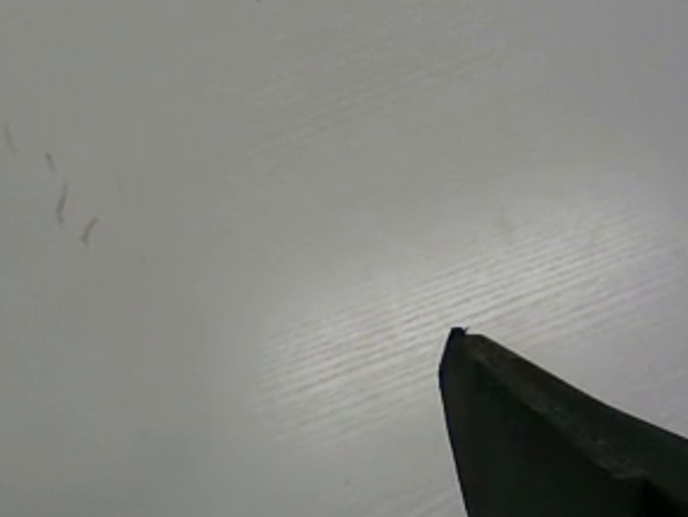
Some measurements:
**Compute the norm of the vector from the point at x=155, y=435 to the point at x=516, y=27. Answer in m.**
0.261 meters

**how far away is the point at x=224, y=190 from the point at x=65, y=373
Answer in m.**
0.109 meters

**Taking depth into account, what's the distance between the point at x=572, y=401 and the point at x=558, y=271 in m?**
0.342 meters

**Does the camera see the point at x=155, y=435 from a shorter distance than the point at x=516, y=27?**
yes

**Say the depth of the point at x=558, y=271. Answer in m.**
0.448 meters

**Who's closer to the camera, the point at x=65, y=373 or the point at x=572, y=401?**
the point at x=572, y=401

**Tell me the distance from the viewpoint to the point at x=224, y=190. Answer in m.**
0.426 meters

